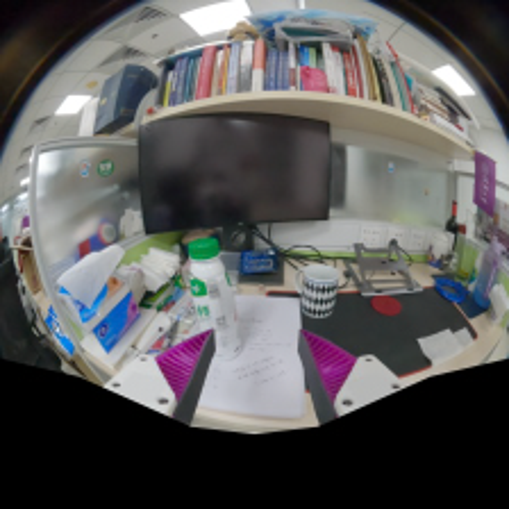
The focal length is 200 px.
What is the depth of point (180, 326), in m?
0.414
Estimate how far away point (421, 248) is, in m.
0.755
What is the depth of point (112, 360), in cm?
27.0
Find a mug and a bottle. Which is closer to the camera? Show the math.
Mug: at (319, 287), depth ≈ 41.2 cm
Bottle: at (210, 289), depth ≈ 26.3 cm
Depths: 26.3 < 41.2
Answer: bottle
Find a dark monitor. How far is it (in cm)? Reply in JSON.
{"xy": [232, 169], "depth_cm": 60.1}
